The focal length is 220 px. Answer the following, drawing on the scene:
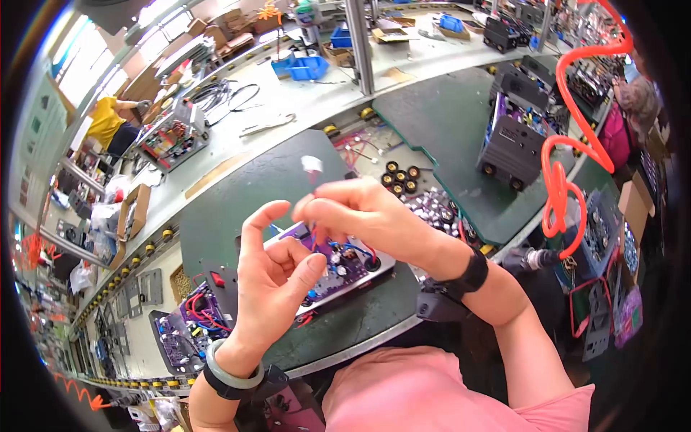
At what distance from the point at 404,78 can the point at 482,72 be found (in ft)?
1.366

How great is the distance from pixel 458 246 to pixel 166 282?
0.981m

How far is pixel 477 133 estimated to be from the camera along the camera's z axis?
547 millimetres

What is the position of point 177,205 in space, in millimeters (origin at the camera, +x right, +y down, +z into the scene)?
(-622, -18, 661)

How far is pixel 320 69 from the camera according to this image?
0.777 m

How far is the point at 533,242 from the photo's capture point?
0.423 meters

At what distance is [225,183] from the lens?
2.099 ft

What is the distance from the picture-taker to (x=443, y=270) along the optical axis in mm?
196

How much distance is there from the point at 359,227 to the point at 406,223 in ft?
0.135

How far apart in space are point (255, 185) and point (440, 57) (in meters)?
0.949

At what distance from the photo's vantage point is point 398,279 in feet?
1.445

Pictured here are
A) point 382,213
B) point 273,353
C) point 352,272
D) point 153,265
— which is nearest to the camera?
point 382,213

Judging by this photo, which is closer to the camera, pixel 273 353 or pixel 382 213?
pixel 382 213

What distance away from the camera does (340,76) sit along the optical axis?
760mm

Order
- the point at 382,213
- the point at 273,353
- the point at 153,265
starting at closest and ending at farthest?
the point at 382,213, the point at 273,353, the point at 153,265

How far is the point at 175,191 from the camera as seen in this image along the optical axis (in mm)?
699

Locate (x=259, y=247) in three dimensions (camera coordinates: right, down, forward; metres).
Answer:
(-0.075, 0.034, 0.189)

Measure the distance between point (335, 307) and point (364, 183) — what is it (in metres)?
0.313

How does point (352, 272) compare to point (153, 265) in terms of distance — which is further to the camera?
point (153, 265)

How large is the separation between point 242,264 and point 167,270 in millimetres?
825

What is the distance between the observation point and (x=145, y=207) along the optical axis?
67.5 cm

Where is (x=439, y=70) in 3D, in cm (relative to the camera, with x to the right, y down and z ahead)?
(39.7, -57.5, 70.8)

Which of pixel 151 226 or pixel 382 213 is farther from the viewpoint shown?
pixel 151 226
